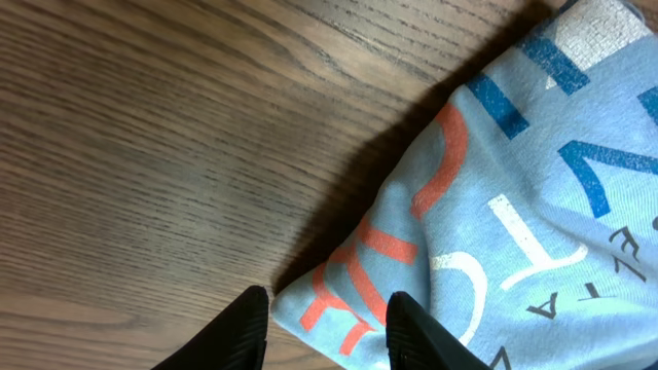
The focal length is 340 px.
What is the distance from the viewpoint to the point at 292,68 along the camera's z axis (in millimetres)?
125

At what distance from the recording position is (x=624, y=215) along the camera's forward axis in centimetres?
11.1

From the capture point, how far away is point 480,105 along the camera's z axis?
11.7 cm

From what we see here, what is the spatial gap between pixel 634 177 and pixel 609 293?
0.155 feet

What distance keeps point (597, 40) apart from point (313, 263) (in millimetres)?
140

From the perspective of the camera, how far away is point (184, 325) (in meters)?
0.175

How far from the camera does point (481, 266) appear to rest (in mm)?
122

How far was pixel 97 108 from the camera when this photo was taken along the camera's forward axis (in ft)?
0.402

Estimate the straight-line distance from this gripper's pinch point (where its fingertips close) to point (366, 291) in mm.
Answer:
42

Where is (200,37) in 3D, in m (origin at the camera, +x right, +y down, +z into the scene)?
(-0.045, -0.052, 0.116)

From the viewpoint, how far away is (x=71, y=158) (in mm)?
130

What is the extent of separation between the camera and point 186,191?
0.464 feet

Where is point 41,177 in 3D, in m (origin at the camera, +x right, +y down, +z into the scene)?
(-0.115, -0.003, 0.131)

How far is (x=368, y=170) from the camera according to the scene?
0.483 feet

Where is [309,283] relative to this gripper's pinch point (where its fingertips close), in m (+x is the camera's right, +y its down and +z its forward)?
(-0.008, 0.010, 0.055)

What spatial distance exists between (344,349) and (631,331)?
0.379ft

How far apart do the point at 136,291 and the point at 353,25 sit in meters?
0.156

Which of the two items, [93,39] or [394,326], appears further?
[93,39]

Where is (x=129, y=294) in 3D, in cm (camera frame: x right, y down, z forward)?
(-9.8, 5.3, 16.2)

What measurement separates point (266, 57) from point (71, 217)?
0.352 ft

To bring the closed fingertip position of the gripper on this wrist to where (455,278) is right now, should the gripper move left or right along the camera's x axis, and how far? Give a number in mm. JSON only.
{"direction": "right", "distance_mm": 47}

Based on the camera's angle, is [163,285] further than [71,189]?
Yes

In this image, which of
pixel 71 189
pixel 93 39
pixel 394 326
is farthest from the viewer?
pixel 71 189

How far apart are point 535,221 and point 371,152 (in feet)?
0.217

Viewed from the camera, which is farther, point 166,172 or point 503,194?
point 166,172

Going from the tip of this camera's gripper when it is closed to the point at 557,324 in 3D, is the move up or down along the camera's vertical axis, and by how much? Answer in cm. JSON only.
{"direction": "down", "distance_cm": 2.1}

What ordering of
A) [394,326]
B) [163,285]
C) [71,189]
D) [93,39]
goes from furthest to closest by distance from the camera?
[163,285], [71,189], [93,39], [394,326]
